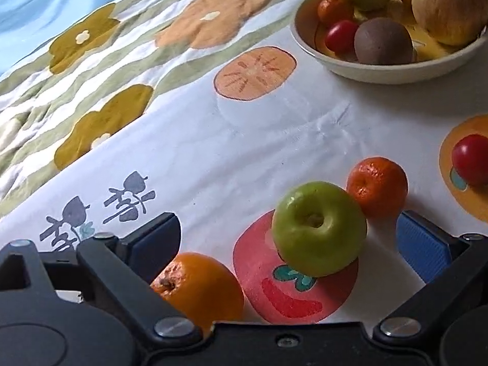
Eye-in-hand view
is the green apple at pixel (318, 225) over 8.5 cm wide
no
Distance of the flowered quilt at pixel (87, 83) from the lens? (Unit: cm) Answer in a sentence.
The depth is 84 cm.
